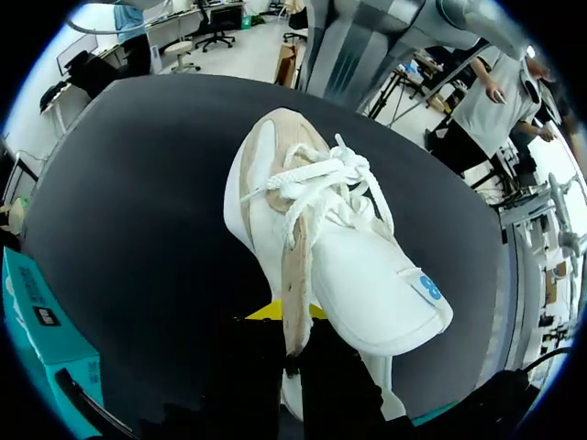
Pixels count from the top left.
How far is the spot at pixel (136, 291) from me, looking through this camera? 0.196 m, roughly.
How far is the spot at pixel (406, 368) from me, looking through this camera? 0.219 m, roughly.
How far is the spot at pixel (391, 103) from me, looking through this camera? 1.830 m, roughly.
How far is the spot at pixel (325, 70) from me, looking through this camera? 0.536 m, roughly.
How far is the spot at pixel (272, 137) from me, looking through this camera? 0.129 m, roughly.
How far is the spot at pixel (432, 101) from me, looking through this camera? 2.112 m, roughly.
